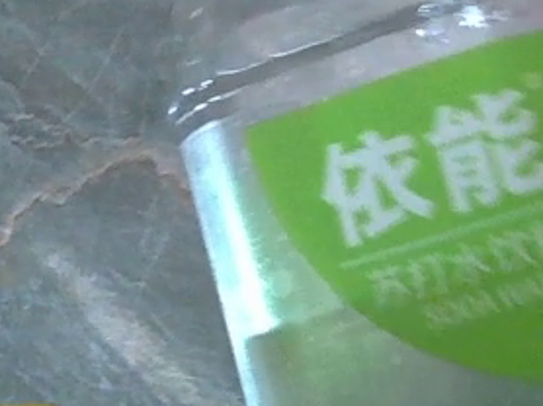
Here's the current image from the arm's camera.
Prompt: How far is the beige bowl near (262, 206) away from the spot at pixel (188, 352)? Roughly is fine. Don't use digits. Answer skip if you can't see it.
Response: skip

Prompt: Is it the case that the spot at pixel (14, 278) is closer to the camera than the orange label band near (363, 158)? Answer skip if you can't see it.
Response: skip

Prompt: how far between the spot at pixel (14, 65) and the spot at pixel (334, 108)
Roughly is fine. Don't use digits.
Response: eleven centimetres

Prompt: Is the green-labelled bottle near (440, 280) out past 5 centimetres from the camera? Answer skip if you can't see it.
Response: yes

